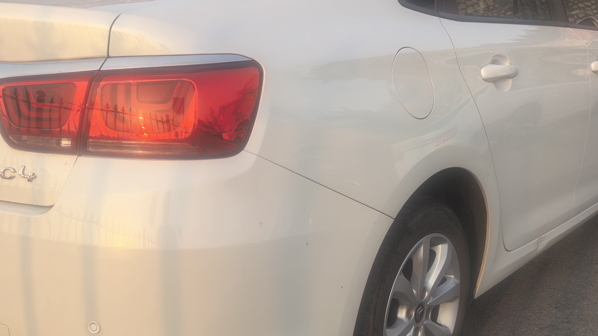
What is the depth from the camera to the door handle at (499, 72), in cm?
193.6
